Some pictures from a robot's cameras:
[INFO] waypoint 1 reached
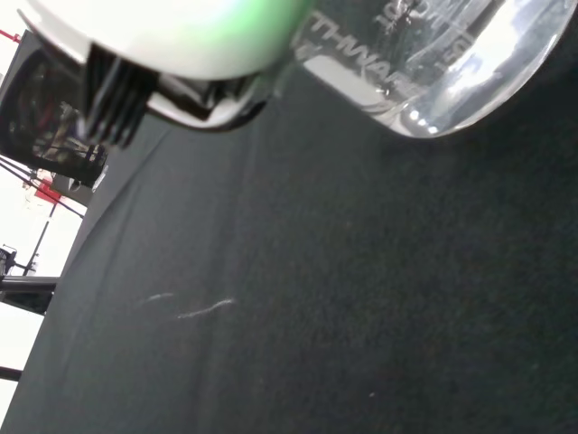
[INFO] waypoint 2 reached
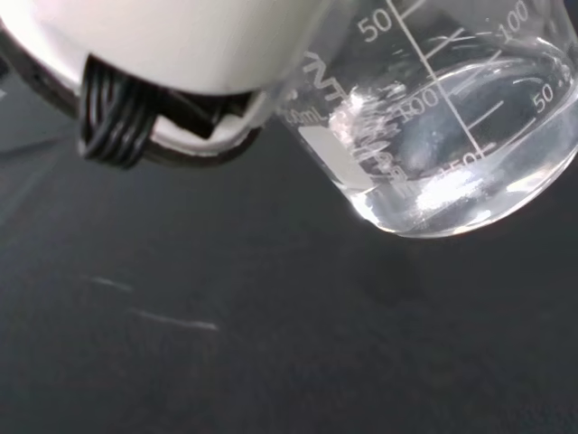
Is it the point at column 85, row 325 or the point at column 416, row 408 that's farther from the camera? the point at column 85, row 325
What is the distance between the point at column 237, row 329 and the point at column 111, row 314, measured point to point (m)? 0.092 metres
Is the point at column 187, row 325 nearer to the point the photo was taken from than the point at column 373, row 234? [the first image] no
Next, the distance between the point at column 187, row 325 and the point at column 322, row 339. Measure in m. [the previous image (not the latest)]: 0.111 metres
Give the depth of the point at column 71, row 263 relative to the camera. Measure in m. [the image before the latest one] 0.656 metres
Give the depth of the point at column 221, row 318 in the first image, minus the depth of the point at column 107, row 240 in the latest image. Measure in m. -0.179 metres
